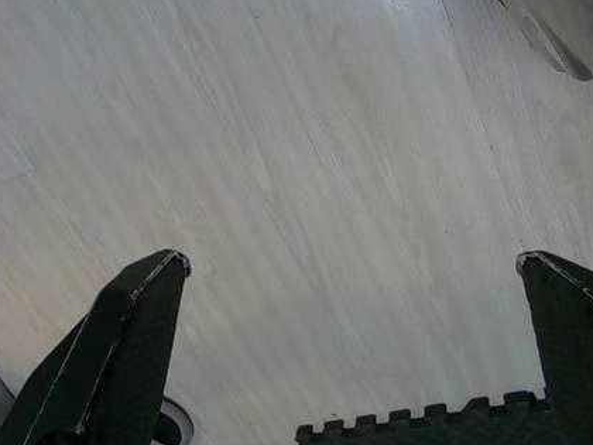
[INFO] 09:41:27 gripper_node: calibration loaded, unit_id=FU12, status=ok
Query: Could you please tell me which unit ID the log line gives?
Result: The unit ID is FU12.
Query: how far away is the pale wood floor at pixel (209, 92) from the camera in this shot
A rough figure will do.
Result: Estimated at 60 centimetres.
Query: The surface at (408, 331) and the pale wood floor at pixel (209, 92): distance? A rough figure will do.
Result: Around 37 centimetres, point to point.
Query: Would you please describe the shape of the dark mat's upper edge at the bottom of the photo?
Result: It has a toothed shape, with a row of interlocking-style tabs and notches.
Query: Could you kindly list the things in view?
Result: In view are two dark gripper fingers, a pale floor, part of a dark mat, a rounded object partly hidden by the left finger, and a partly visible object in the top right corner.
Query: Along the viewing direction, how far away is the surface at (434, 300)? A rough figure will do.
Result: It's 69 centimetres away.
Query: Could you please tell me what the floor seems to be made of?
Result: The floor seems to be made of wood or a wood-look material.
